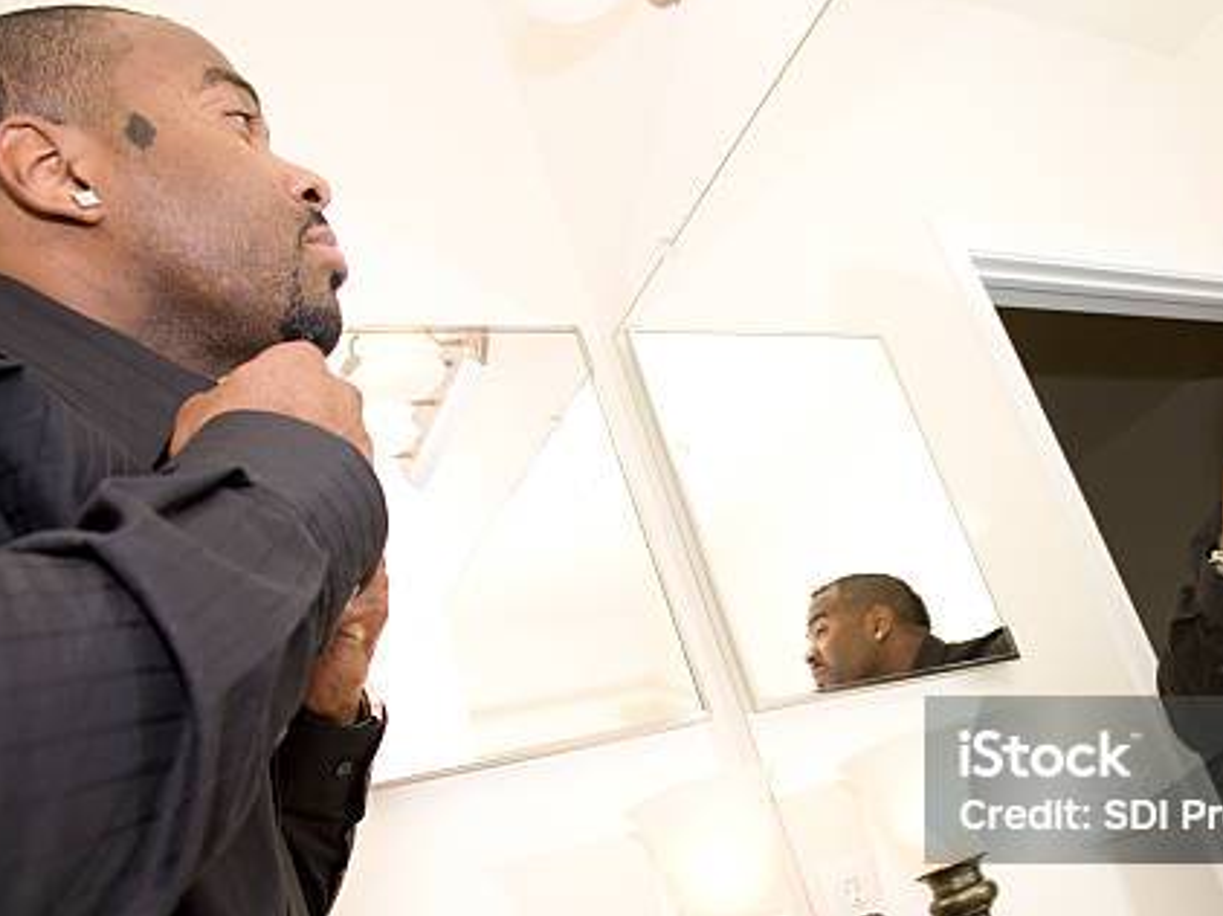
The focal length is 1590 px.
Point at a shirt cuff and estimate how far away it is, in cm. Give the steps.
Pixel: (328, 766)
Opposite edges: (294, 810), (375, 714)
Apparent size = sqrt((375 - 294)**2 + (810 - 714)**2) = 126 px
Actual size ~ 9.0 cm
Depth = focal length * actual size / apparent size = 1590 * 9.0 / 126 = 113.6 cm
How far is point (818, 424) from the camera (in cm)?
167.3
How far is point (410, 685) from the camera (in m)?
1.64
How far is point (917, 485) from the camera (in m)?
1.54
